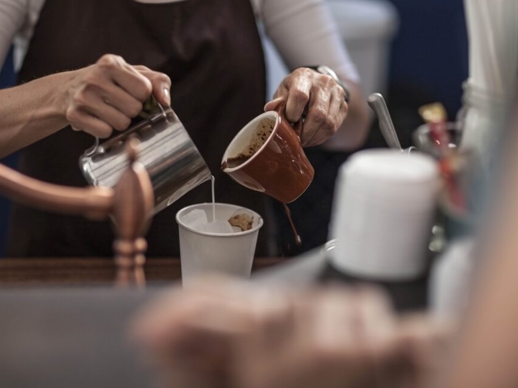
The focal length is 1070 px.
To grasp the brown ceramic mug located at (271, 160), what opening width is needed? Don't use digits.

Eight centimetres

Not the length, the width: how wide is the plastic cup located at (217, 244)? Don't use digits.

Seven centimetres

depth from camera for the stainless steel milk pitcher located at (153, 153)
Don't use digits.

One hundred two centimetres

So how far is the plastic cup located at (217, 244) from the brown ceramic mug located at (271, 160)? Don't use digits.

Twelve centimetres

